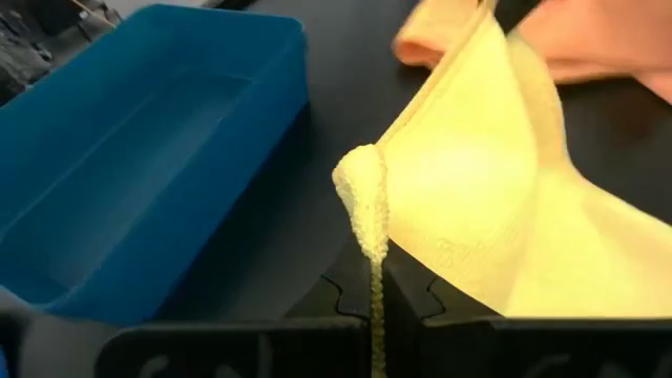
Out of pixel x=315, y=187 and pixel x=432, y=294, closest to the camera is pixel x=432, y=294.
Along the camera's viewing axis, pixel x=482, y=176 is 15.5 centimetres out.
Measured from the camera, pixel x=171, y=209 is 19.8 centimetres away.
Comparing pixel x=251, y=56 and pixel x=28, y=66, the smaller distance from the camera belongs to pixel x=251, y=56.
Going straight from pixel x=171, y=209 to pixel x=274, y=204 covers 7.9 centimetres.
